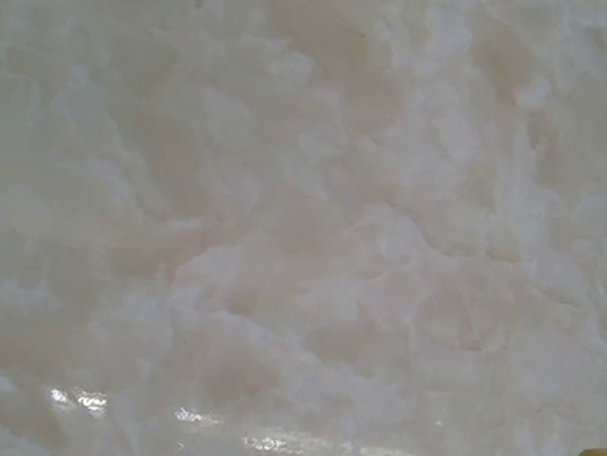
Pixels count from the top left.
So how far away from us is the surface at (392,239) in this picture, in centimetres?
27.2 centimetres
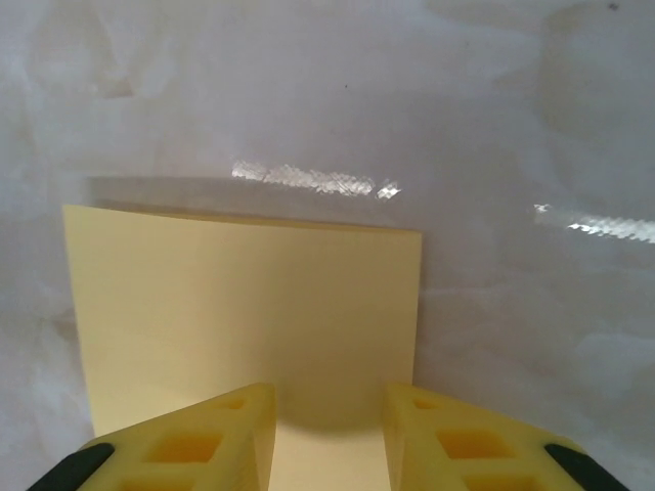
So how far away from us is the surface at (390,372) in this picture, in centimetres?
9.4 centimetres
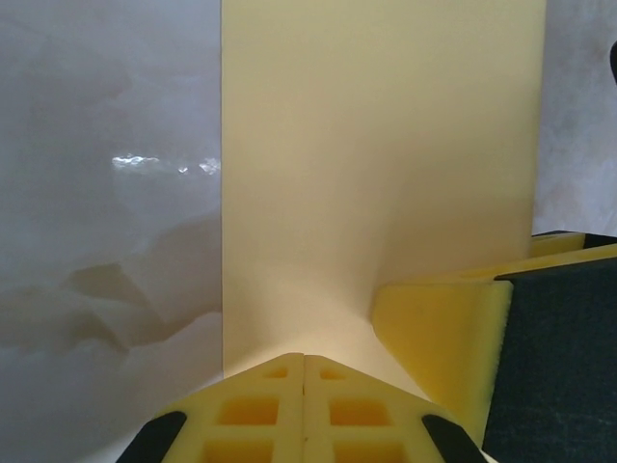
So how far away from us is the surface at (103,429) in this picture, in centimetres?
8.3 centimetres
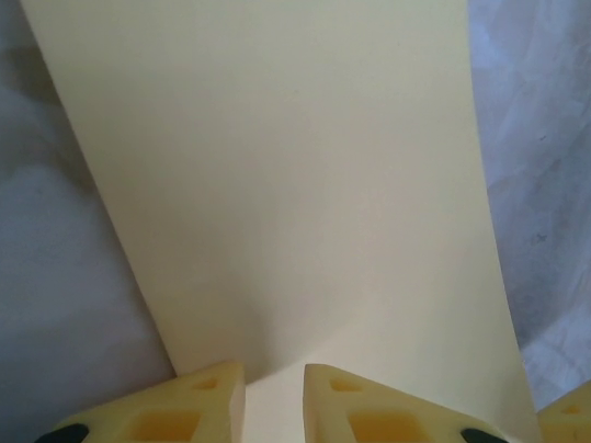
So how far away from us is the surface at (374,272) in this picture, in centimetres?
10.6 centimetres
